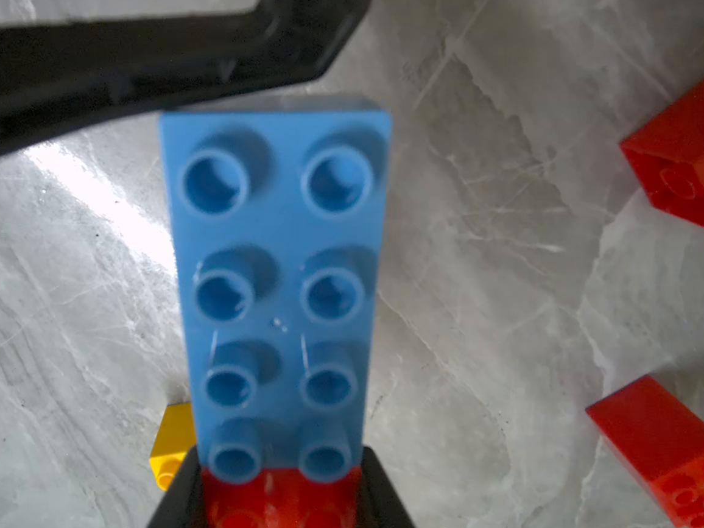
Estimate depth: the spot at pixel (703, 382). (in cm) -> 22.8
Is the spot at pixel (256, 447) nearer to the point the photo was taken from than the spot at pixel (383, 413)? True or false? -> True
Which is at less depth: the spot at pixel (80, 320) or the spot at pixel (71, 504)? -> spot at pixel (80, 320)
